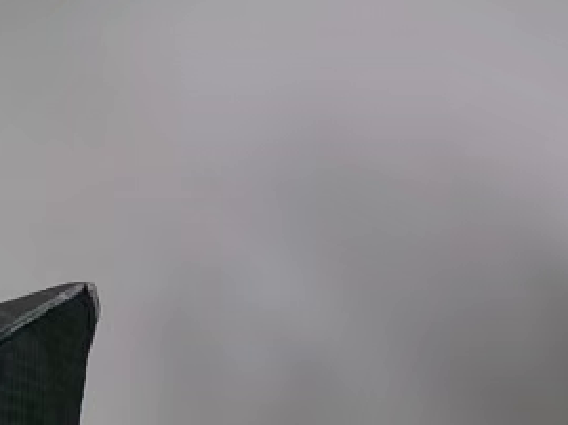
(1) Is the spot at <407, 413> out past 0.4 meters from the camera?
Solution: no
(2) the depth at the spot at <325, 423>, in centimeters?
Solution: About 15.8 centimeters from the camera.
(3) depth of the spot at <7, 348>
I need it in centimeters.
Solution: Looks like 7.4 centimeters.
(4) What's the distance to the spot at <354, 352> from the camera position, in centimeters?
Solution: Depth: 17.0 centimeters.
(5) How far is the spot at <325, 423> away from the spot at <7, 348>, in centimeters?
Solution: Somewhere around 9.4 centimeters.
